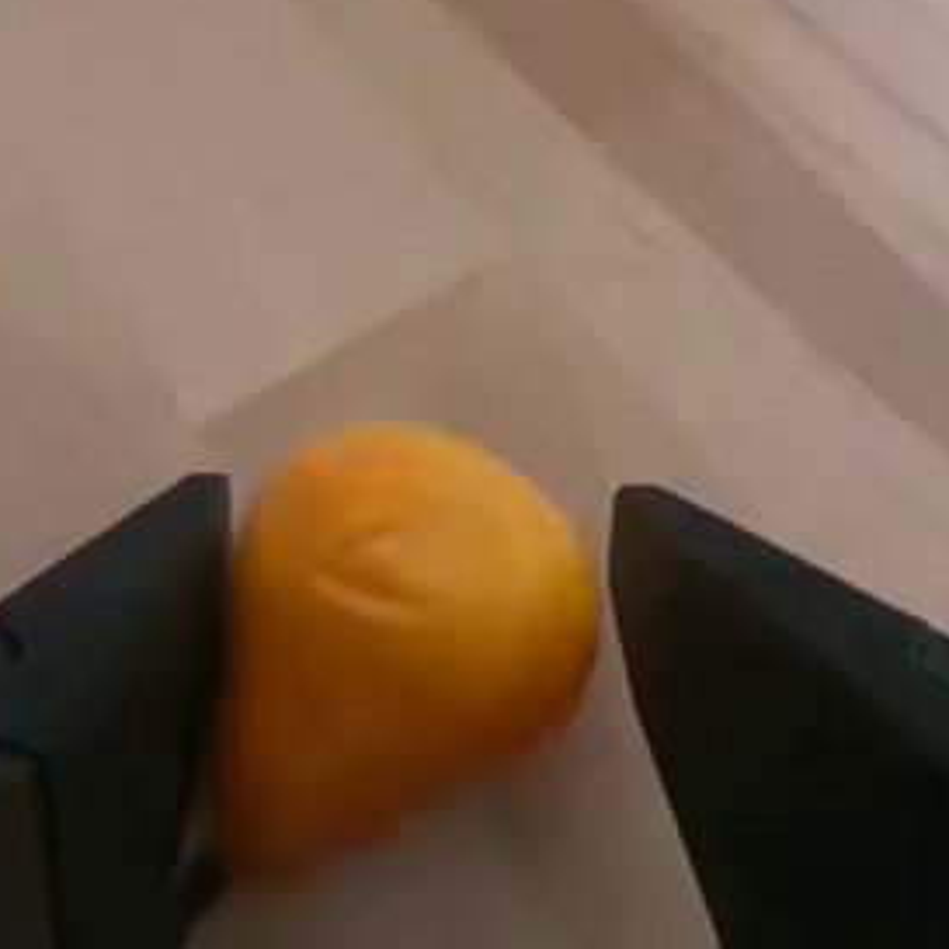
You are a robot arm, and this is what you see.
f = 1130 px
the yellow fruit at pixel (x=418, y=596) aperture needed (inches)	1.2
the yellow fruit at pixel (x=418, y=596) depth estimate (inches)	3.5
